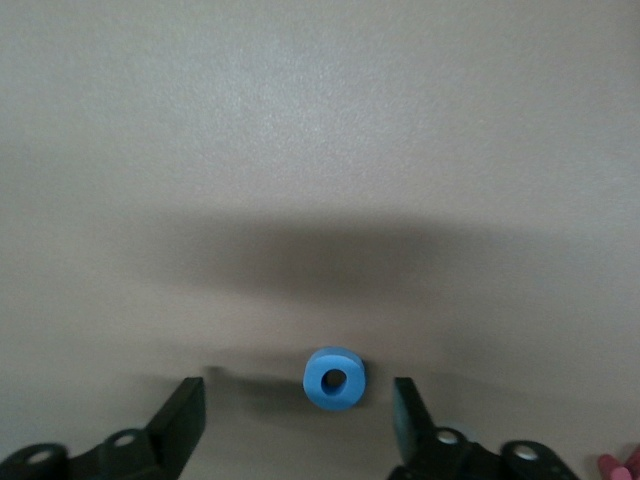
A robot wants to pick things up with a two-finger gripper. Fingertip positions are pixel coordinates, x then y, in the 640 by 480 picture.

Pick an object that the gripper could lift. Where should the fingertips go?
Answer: [[279, 378], [391, 373]]

